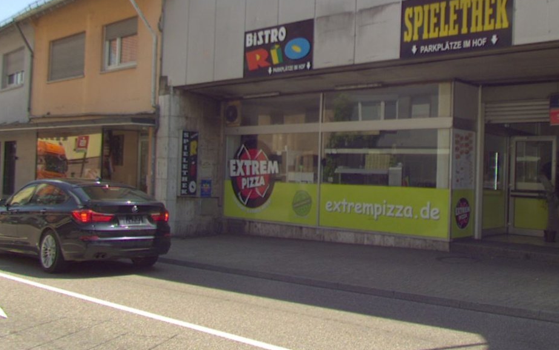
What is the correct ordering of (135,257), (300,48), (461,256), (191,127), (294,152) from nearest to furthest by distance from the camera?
(135,257)
(461,256)
(300,48)
(294,152)
(191,127)

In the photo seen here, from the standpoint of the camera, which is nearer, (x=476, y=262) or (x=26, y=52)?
(x=476, y=262)

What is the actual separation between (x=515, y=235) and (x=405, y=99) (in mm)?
3870

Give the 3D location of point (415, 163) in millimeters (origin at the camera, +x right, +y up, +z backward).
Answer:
(3812, 314, -16508)

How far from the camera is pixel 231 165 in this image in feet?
51.1

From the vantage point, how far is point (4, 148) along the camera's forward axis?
23150 millimetres

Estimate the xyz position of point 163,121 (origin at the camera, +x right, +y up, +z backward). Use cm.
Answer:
(-281, 129, -1515)

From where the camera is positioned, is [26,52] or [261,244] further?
[26,52]

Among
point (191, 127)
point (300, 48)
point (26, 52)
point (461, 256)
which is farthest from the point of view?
point (26, 52)

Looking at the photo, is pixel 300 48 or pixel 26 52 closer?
pixel 300 48

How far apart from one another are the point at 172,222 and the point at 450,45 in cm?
524

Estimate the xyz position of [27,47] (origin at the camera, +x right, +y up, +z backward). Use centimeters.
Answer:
(-835, 414, -2094)

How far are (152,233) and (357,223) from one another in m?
4.64

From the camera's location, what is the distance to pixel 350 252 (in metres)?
11.9

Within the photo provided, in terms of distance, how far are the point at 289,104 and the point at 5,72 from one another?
13.7 metres

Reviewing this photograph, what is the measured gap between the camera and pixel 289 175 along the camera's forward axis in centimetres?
1419

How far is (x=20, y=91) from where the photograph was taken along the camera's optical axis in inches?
863

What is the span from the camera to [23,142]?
69.9ft

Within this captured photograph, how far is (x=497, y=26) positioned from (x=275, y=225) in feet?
23.7

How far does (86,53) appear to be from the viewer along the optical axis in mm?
18268

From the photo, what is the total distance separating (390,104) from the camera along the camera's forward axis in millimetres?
14934

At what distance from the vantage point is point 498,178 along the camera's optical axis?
15.2 metres

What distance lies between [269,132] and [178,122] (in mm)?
2317
